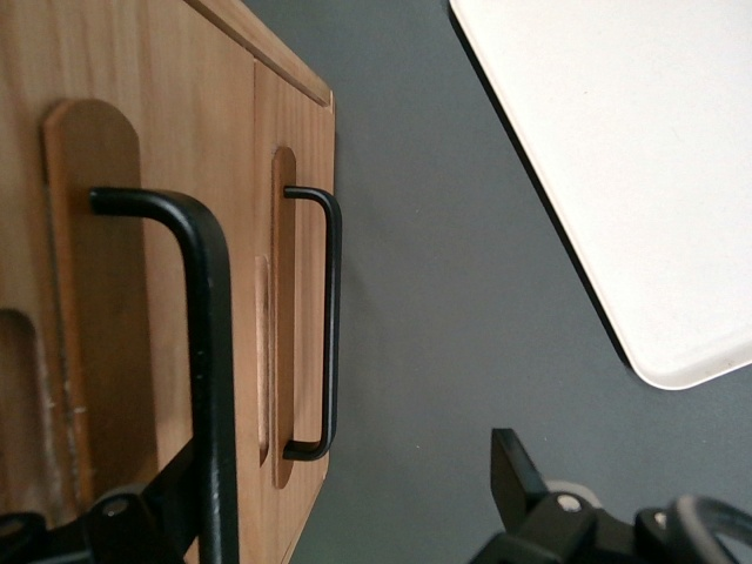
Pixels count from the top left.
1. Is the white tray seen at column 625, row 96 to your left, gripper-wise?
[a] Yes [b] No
[b] No
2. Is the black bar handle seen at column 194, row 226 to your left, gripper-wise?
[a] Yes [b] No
[a] Yes
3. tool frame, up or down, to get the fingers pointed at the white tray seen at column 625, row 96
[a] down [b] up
[b] up
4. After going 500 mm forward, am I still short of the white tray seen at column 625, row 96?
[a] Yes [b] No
[b] No
